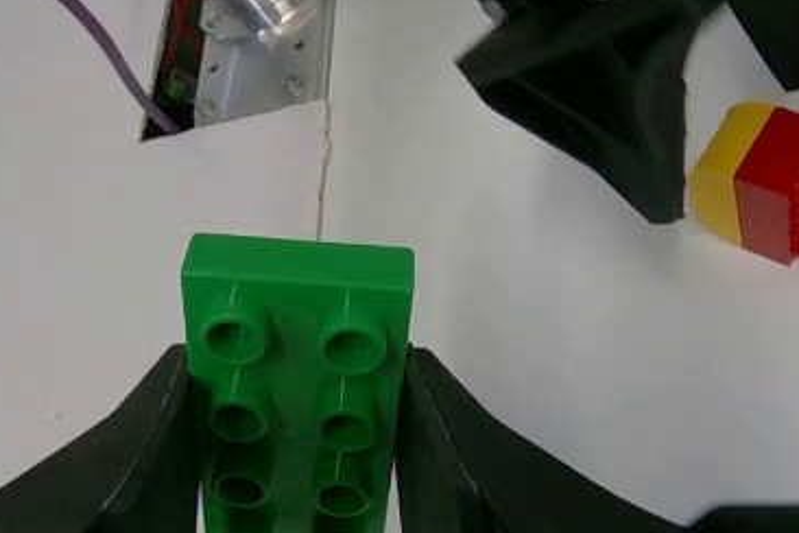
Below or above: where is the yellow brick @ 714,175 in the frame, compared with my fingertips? above
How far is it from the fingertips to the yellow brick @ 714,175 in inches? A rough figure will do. 9
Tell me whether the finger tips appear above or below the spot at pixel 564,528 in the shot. above
